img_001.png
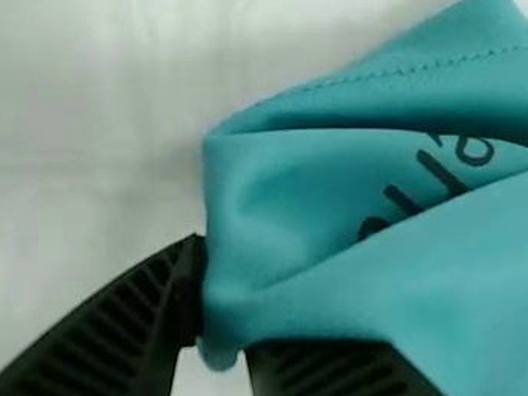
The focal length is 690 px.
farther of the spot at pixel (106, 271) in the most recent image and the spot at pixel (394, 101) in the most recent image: the spot at pixel (106, 271) in the most recent image
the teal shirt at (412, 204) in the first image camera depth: 13.5cm
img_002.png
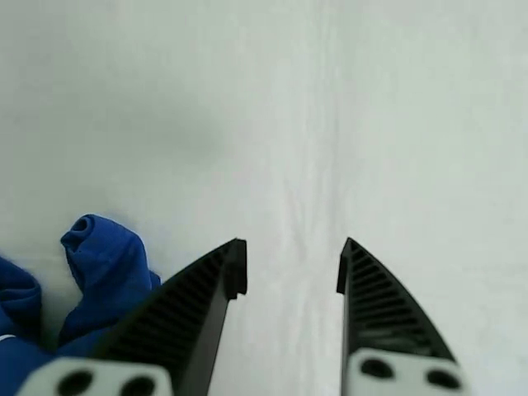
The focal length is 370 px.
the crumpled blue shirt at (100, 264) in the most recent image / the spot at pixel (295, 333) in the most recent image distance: 11.3cm
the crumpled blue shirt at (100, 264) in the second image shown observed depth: 18.9cm
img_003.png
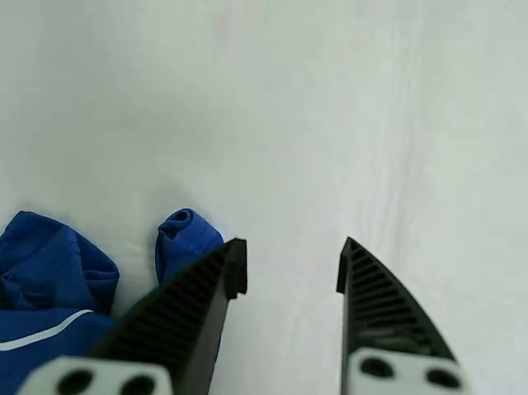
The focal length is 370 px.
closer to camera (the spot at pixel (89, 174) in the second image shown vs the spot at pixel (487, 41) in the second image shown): the spot at pixel (487, 41) in the second image shown
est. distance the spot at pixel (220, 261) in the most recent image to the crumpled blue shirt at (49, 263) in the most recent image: 16.2cm
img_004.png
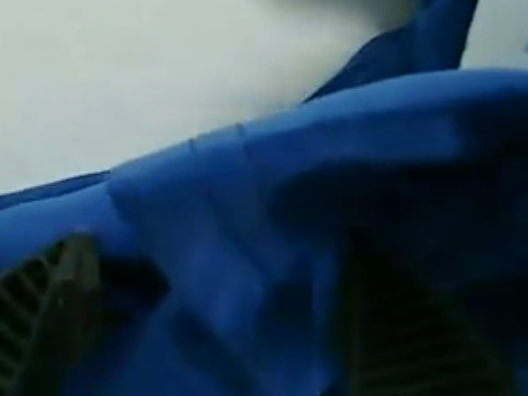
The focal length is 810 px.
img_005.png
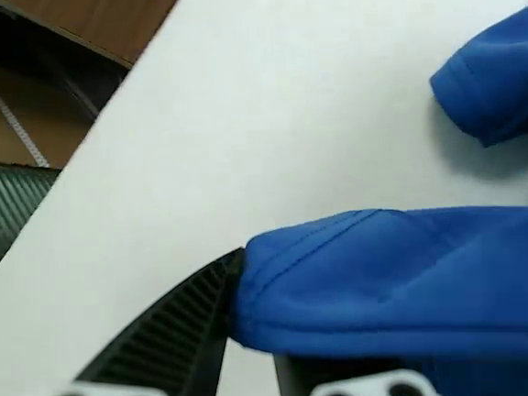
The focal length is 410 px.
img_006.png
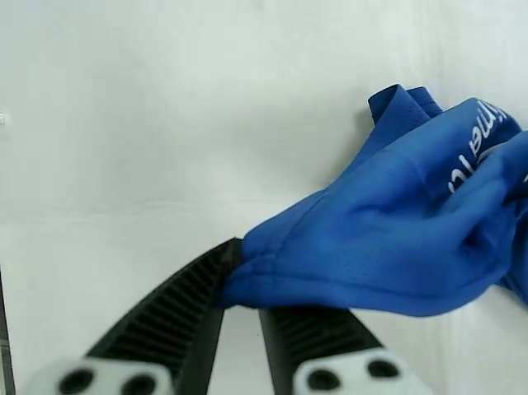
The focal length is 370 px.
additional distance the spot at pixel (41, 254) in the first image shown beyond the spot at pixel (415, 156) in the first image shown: 3.9cm
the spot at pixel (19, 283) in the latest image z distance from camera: 37.6cm
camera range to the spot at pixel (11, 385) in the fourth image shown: 9.9cm
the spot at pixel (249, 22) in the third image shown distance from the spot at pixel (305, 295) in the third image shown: 17.0cm
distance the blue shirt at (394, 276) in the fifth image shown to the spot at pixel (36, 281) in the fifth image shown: 32.6cm
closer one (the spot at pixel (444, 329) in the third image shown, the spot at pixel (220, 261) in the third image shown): the spot at pixel (220, 261) in the third image shown
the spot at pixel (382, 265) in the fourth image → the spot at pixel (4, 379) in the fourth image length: 5.6cm
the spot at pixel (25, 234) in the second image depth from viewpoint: 22.1cm
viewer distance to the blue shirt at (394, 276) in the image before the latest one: 10.9cm
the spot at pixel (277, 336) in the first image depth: 11.0cm
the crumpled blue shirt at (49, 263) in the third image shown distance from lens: 23.0cm
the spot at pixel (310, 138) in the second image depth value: 19.5cm
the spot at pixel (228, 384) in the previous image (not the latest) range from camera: 25.6cm
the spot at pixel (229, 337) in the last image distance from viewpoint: 29.9cm
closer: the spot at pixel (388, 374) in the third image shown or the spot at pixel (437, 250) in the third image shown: the spot at pixel (388, 374) in the third image shown
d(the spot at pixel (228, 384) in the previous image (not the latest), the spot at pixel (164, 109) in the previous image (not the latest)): 18.9cm
